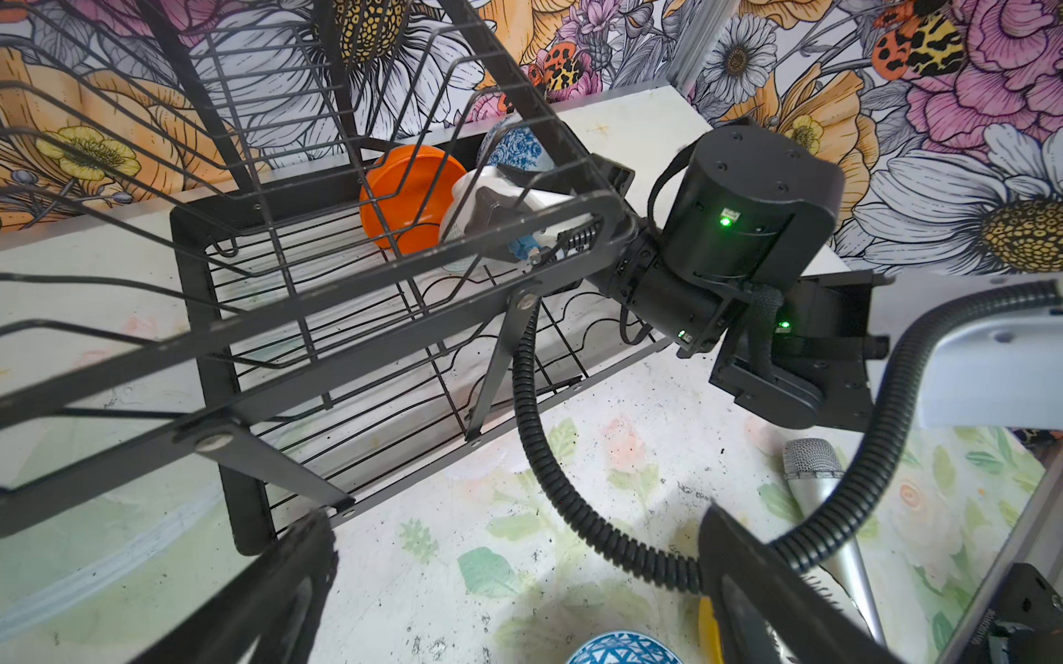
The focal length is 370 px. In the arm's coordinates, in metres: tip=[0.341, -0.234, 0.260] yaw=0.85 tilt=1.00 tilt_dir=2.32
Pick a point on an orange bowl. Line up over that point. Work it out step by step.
Orange bowl: pixel (385, 171)
Where the gripper would land: (467, 547)
Gap right in the picture ≈ -0.091 m
Gap up in the picture ≈ 0.262 m
Picture right, in the arm's axes = (cos(yaw), sin(yaw)) = (cos(0.85), sin(0.85)) = (0.660, 0.751)
Picture up, in the arm's axes = (-sin(yaw), cos(yaw)) = (-0.751, 0.660)
Move = gap right × picture right + gap up × picture up = -0.091 × (0.660, 0.751) + 0.262 × (-0.751, 0.660) = (-0.257, 0.105) m
Goal = tip + move = (0.341, -0.234) + (-0.257, 0.105) = (0.084, -0.129) m
Distance to move = √((-0.257)² + 0.105²) = 0.278 m
Lined up before moving (within 0.02 m)? 0.278 ≥ 0.02, so no
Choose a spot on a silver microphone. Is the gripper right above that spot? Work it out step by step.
Silver microphone: pixel (810, 462)
Where the gripper would land: (467, 547)
Gap right in the picture ≈ 0.311 m
Gap up in the picture ≈ 0.061 m
Picture right, in the arm's axes = (cos(yaw), sin(yaw)) = (cos(0.85), sin(0.85)) = (0.660, 0.751)
Picture up, in the arm's axes = (-sin(yaw), cos(yaw)) = (-0.751, 0.660)
Move = gap right × picture right + gap up × picture up = 0.311 × (0.660, 0.751) + 0.061 × (-0.751, 0.660) = (0.159, 0.274) m
Goal = tip + move = (0.341, -0.234) + (0.159, 0.274) = (0.500, 0.040) m
Distance to move = √(0.159² + 0.274²) = 0.317 m
Lined up (within 0.02 m)? 0.317 ≥ 0.02, so no
